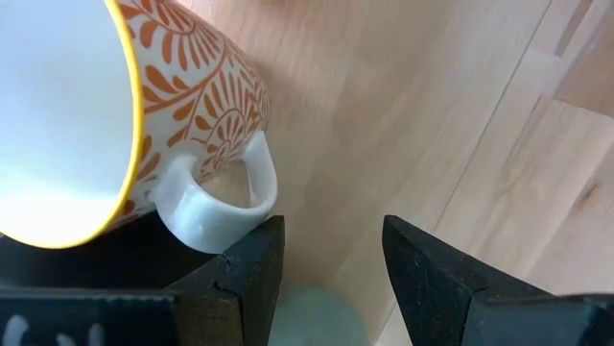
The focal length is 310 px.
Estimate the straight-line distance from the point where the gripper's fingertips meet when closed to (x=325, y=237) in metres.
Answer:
0.070

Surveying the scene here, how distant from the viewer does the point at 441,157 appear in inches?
6.04

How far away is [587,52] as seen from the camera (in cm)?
16.5

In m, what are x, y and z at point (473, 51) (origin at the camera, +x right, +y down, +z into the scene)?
(0.075, -0.057, 0.141)

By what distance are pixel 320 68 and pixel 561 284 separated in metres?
0.196

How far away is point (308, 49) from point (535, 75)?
0.424ft

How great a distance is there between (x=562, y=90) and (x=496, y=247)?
9.9 centimetres

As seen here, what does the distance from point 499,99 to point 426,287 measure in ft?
0.357

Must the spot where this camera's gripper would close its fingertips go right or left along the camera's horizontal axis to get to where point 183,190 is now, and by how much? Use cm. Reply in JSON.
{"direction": "left", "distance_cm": 4.2}

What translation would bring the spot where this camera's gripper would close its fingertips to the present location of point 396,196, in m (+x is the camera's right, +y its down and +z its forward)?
(0.036, -0.008, 0.053)

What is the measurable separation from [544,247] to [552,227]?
1.3 centimetres

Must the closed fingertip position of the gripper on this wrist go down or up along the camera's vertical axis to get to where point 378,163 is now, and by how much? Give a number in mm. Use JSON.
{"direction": "up", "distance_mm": 25}

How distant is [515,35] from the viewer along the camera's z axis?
13.6cm

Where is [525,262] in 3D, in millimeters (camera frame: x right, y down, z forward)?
(136, 55, 193)

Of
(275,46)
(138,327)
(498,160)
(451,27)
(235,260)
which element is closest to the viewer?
(138,327)

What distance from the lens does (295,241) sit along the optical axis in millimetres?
183

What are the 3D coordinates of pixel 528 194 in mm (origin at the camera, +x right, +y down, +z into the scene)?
(132, 11, 186)

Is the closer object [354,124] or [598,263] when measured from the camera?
[354,124]

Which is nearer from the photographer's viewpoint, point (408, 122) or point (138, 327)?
point (138, 327)

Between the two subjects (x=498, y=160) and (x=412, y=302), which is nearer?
(x=412, y=302)

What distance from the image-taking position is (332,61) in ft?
0.520

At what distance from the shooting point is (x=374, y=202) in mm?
167

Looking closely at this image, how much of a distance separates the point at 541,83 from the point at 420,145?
8.6 centimetres

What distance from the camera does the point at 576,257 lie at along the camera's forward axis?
0.185 metres

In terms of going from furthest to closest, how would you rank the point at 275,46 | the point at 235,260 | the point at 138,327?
the point at 275,46 > the point at 235,260 > the point at 138,327

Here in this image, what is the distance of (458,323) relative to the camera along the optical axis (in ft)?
0.208

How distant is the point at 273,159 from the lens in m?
0.177
